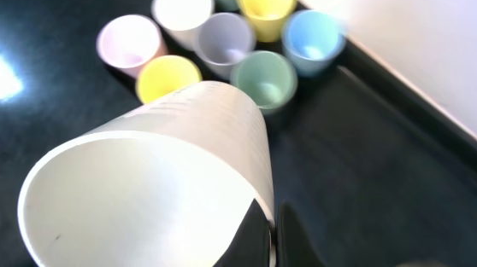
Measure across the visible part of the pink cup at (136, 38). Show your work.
True span ≈ 7.8 cm
Edge pixels: (106, 62), (156, 24)
Span in pixels = √((156 - 106)² + (62 - 24)²) = 63 px
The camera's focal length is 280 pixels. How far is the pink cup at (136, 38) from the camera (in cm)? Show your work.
Distance from the camera = focal length × true span / span in pixels = 280 × 7.8 / 63 = 34.7 cm
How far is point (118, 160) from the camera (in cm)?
10.3
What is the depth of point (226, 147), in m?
0.077
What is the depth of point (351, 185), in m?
0.404
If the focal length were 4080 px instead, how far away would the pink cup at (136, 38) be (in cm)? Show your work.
Distance from the camera = focal length × true span / span in pixels = 4080 × 7.8 / 63 = 505.1 cm
